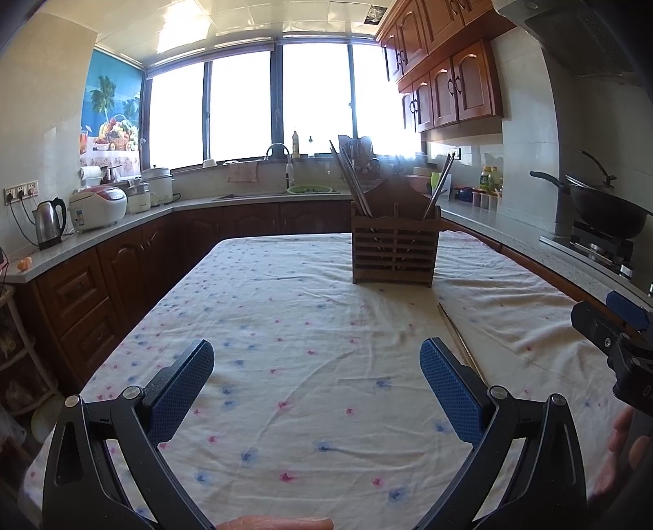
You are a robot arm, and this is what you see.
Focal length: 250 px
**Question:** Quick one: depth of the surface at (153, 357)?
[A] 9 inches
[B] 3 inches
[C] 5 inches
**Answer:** [A]

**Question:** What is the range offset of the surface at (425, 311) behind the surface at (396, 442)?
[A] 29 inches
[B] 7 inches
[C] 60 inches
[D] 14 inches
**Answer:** [B]

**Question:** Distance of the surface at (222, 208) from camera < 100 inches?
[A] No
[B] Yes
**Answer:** [B]

